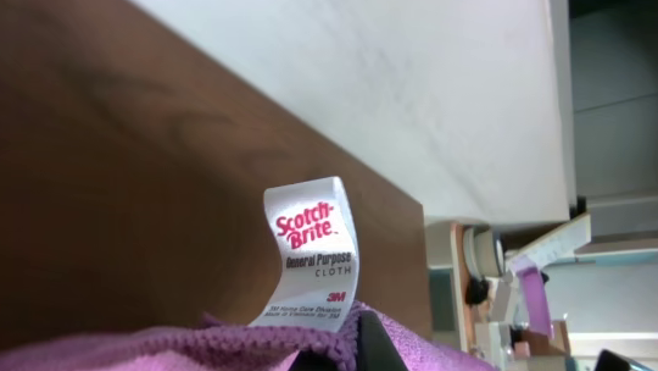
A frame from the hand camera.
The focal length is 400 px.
how far away is the spot at (167, 172) from the camera in this shot
Measure in inches. 15.5 inches.
Roughly how far is the spot at (501, 10) from the spot at (608, 65) in the actual scene? Measure in inches. 91.3 inches.
Estimate how far from the lens the spot at (61, 127) is. Measure in inches. 12.4 inches.
depth of the spot at (84, 75)
Measure in inches. 13.4 inches.
